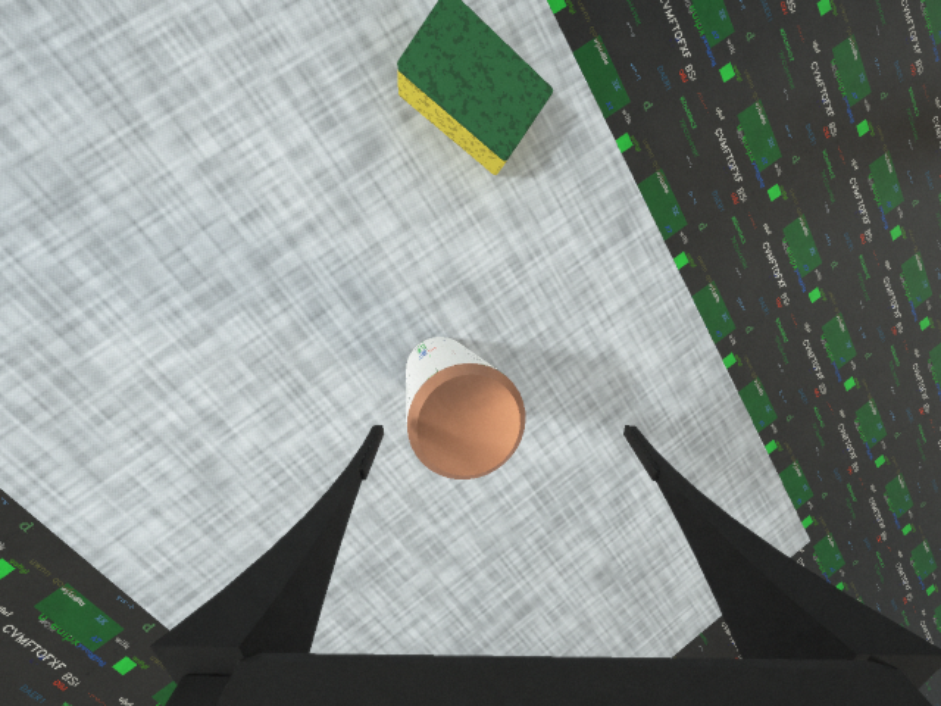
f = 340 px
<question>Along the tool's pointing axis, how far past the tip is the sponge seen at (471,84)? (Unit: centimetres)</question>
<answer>about 16.7cm</answer>
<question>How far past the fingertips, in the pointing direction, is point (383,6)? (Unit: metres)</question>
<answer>about 0.205m</answer>
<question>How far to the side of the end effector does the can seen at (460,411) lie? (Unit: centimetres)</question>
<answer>1.6cm left</answer>
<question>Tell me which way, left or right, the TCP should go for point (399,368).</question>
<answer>left</answer>
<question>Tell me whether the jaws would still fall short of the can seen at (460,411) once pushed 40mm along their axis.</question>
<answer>no</answer>
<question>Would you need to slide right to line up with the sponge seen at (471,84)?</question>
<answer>no</answer>
